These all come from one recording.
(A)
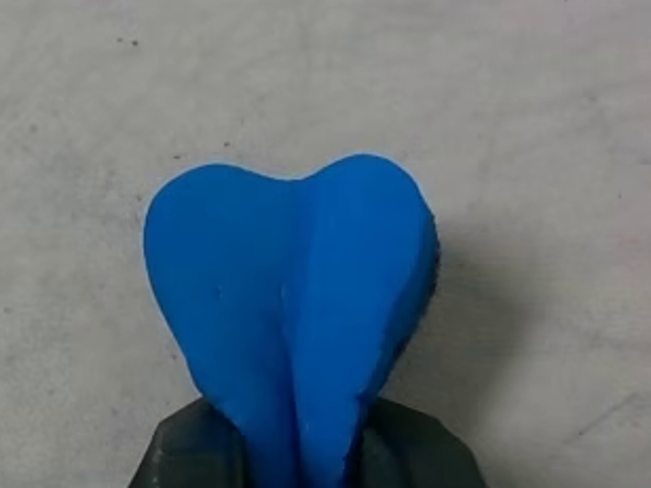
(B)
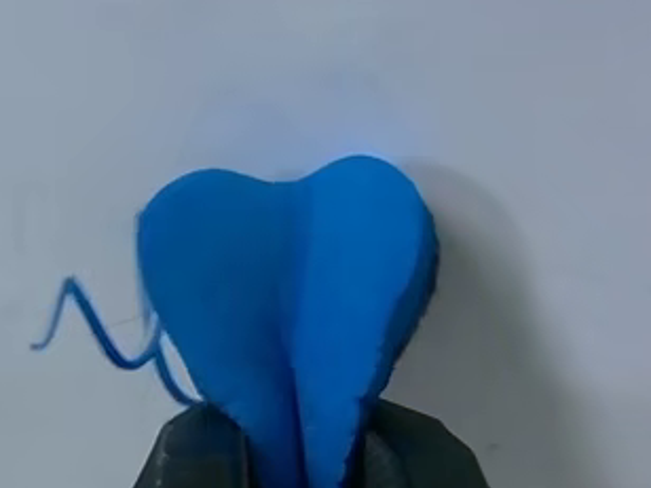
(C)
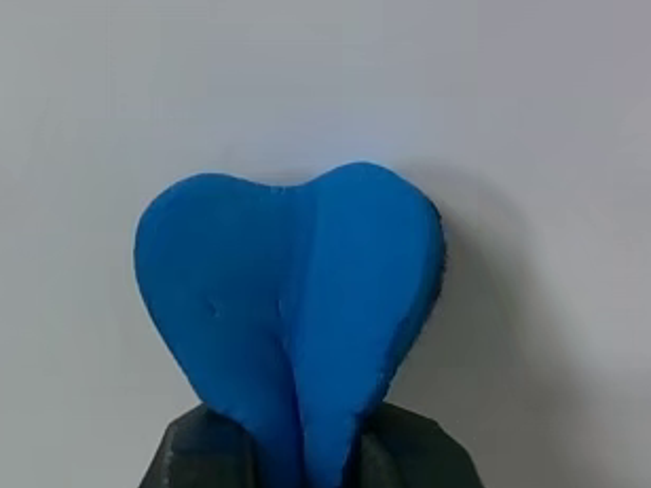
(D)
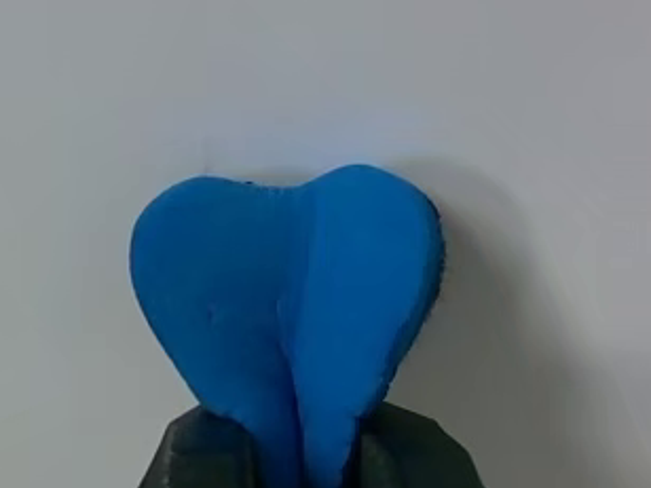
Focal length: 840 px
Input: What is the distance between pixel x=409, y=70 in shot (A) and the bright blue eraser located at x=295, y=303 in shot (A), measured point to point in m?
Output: About 0.054 meters.
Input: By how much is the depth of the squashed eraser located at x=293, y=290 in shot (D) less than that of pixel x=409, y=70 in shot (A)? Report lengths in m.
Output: 0.042 meters.
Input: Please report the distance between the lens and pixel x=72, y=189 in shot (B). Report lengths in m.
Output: About 0.110 meters.
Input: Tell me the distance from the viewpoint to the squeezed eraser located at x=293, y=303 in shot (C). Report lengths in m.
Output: About 0.092 meters.
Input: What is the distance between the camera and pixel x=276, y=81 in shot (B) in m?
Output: About 0.102 meters.
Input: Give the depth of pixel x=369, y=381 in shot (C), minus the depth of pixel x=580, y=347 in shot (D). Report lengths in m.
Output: -0.020 meters.
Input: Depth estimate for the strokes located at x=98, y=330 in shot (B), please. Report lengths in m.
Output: About 0.119 meters.
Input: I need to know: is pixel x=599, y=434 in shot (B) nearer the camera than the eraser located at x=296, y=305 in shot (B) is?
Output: No.
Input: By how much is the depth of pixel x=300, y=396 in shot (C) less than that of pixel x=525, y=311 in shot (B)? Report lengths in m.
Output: 0.023 meters.
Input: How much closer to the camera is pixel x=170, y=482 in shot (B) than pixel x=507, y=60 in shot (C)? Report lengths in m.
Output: 0.026 meters.
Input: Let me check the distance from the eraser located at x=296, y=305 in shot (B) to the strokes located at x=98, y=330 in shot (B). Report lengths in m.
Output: About 0.041 meters.
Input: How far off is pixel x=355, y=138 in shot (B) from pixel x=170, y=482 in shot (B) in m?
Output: About 0.050 meters.
